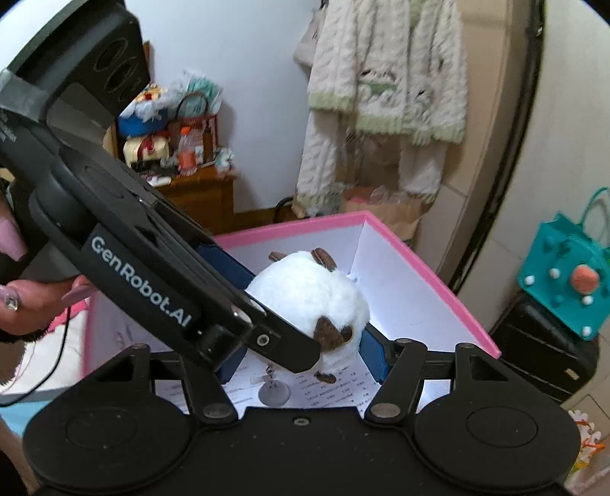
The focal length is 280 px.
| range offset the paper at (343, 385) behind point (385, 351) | 0.155 m |
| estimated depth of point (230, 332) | 0.079 m |
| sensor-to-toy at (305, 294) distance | 0.140 m |
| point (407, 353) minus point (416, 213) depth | -0.952 m |
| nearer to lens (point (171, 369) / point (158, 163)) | point (171, 369) |
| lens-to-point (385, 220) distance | 1.011 m |
